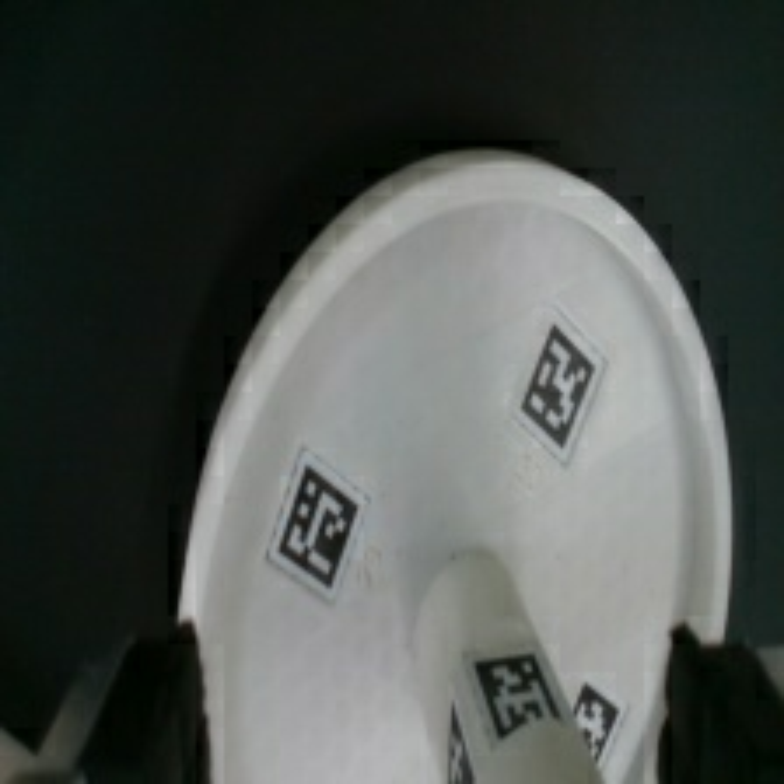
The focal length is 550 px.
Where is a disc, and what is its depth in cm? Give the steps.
Pixel: (484, 351)
Edges: (204, 467), (726, 467)
Size in the image = 726 − 204 = 522 px
True size ≈ 18.2 cm
Distance from the camera = focal length × true size / size in the image = 550 × 18.2 / 522 = 19.2 cm
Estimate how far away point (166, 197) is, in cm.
16.2
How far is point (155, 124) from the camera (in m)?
0.158
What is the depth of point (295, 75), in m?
0.164
